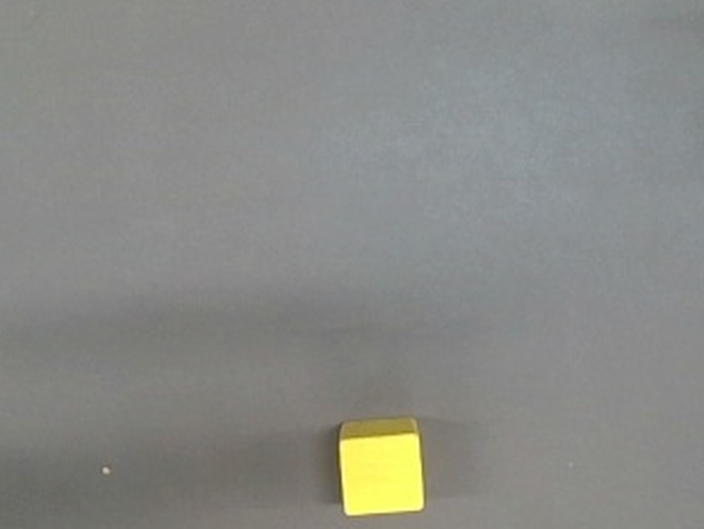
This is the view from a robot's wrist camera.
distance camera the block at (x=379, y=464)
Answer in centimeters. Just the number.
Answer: 53.8
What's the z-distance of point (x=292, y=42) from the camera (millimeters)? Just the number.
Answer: 567
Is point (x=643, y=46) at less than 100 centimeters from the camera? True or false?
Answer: true
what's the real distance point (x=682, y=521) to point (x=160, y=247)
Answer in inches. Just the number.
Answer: 15.4
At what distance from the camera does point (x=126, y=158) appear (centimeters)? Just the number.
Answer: 57.4
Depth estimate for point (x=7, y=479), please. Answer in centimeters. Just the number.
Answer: 58.8
